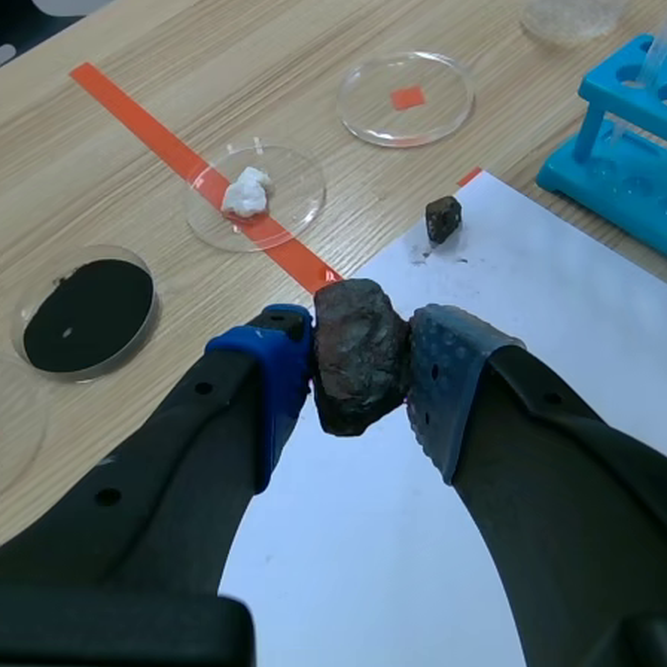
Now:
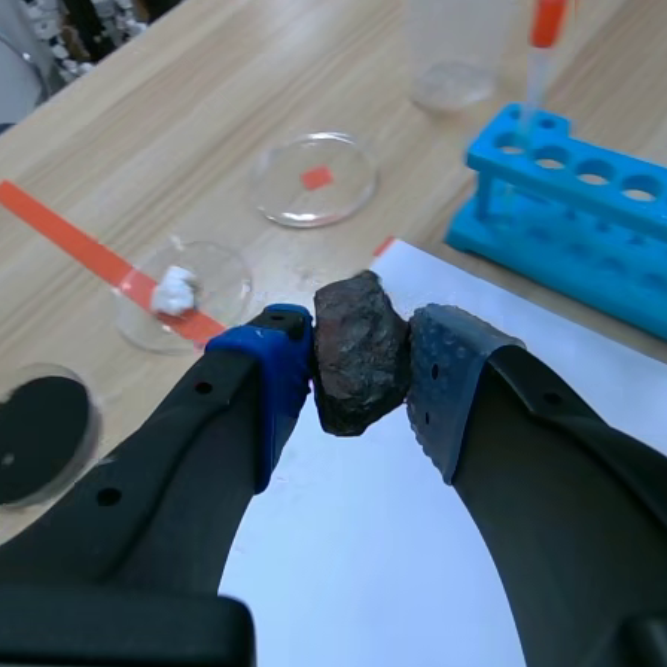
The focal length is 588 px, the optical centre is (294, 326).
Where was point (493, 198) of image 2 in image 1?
[597, 140]
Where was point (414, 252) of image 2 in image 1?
[500, 186]
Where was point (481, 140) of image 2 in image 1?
[603, 70]
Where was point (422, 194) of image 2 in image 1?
[518, 128]
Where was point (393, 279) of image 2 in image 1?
[475, 210]
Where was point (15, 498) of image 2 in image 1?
[70, 369]
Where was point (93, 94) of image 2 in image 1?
out of view
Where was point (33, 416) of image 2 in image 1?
[95, 295]
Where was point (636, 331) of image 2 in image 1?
out of view
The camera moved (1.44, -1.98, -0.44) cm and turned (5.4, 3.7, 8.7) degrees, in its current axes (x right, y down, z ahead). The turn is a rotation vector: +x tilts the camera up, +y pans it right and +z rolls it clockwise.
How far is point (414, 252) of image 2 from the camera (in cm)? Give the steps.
Match in image 1: (500, 186)
Lens distortion: small
Without the rotation = (500, 186) rotated by (-5.4, -3.7, -8.7) degrees = (436, 220)
Parallax in y = 220 - 252 = -32 px
Pixels from centre = 220 - 326 = -106 px
Depth = (focal length × move down - pixels from centre × move ahead) / parallax = (588 × (-1.98) - (-106) × (-0.44)) / (-32) = (-1164.24 - 46.64) / (-32) = -1210.88 / (-32) = 37.8 cm
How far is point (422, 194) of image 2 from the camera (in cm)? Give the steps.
Match in image 1: (518, 128)
Lens distortion: small
Without the rotation = (518, 128) rotated by (-5.4, -3.7, -8.7) degrees = (443, 164)
Parallax in y = 164 - 194 = -30 px
Pixels from centre = 164 - 326 = -162 px
Depth = (focal length × move down - pixels from centre × move ahead) / parallax = (588 × (-1.98) - (-162) × (-0.44)) / (-30) = (-1164.24 - 71.28) / (-30) = -1235.52 / (-30) = 41.2 cm
